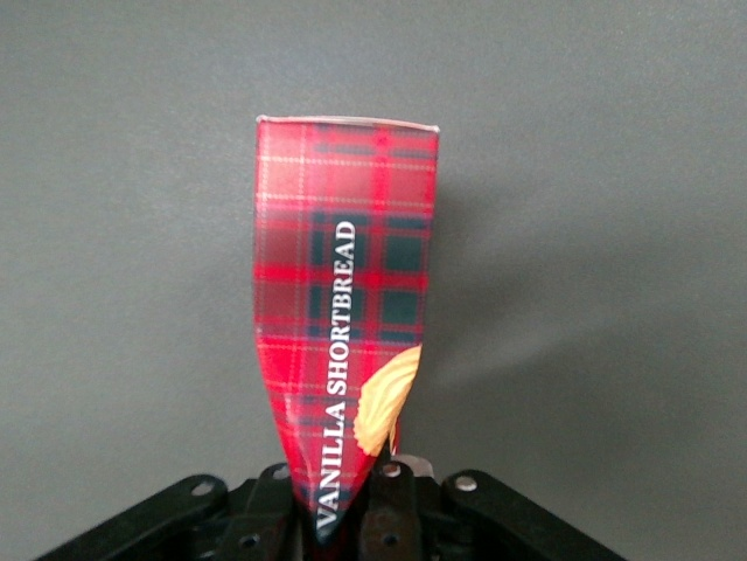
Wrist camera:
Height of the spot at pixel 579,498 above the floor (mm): 0
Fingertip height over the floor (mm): 52
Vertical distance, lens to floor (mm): 208
